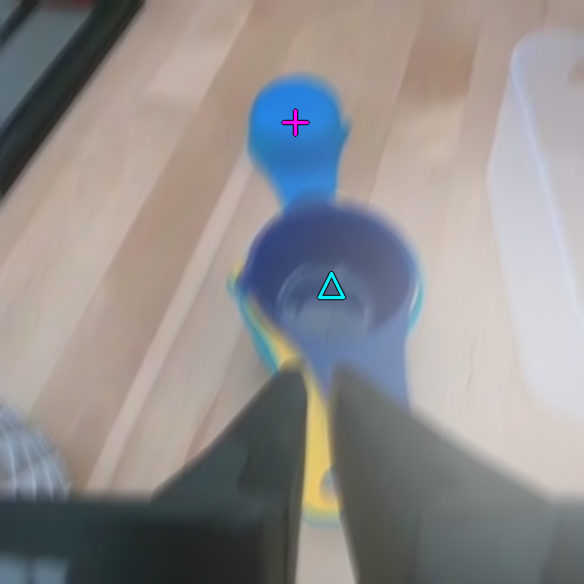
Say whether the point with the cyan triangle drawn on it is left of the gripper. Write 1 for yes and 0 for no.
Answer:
0
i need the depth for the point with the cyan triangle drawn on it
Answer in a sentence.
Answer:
The point with the cyan triangle drawn on it lies at roughly 28.4 centimeters from the camera.
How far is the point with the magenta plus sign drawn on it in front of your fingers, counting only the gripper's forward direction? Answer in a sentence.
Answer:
Moving straight along its axis, the tool tip reaches the level of the point with the magenta plus sign drawn on it after 26.4 centimeters.
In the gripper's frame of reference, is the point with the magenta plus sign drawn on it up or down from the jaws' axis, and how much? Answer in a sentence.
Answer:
In the gripper frame, the vertical correction needed to align with the point with the magenta plus sign drawn on it is 4.0 centimeters up.
